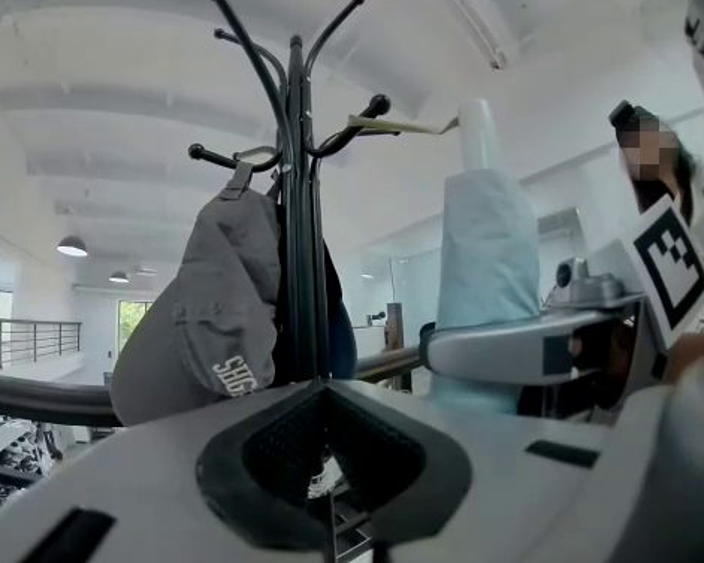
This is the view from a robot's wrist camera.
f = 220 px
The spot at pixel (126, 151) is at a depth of 2.1 m.
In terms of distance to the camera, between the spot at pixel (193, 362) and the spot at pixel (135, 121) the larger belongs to the spot at pixel (135, 121).
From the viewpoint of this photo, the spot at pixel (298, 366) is 0.2 m away.
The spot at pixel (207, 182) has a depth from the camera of 3.4 m.
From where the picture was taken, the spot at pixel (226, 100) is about 2.1 m away.
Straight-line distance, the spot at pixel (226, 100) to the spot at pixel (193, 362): 3.5 m.
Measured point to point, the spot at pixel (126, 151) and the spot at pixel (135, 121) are 0.7 m apart.
